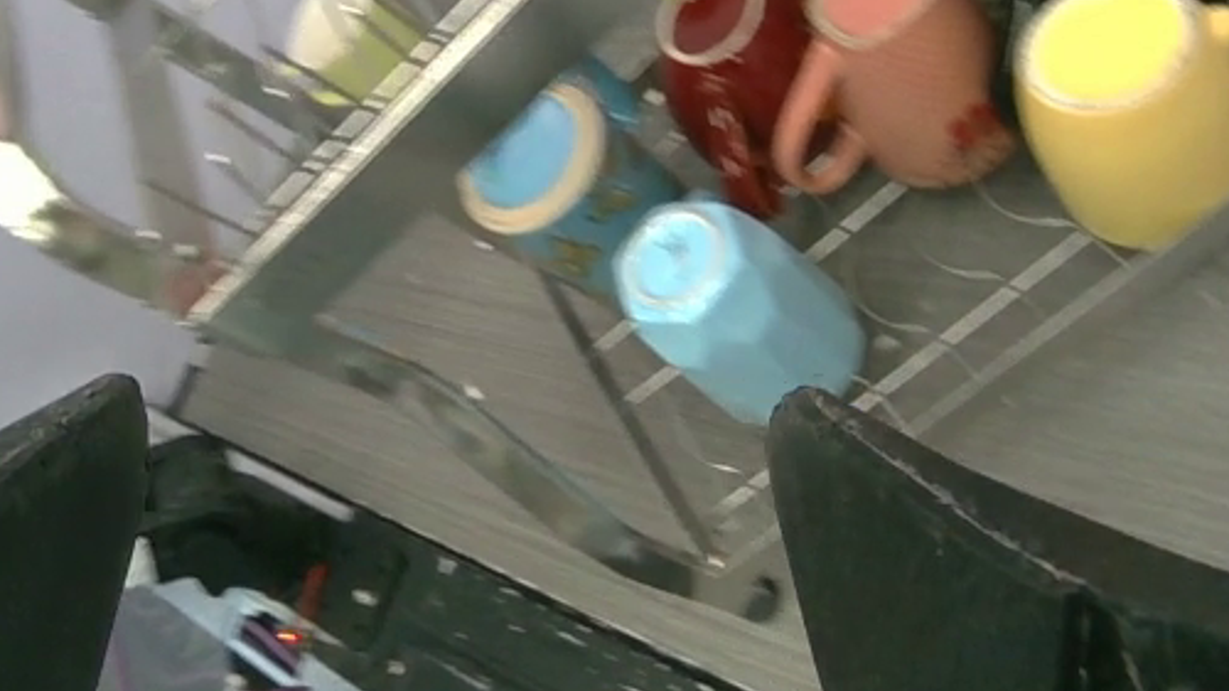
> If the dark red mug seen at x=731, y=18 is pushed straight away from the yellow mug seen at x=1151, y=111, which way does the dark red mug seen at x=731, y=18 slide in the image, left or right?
Left.
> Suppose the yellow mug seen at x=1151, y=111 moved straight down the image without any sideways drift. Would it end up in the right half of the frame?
Yes.
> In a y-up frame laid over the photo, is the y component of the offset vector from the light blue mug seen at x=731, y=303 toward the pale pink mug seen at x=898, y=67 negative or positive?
Positive.
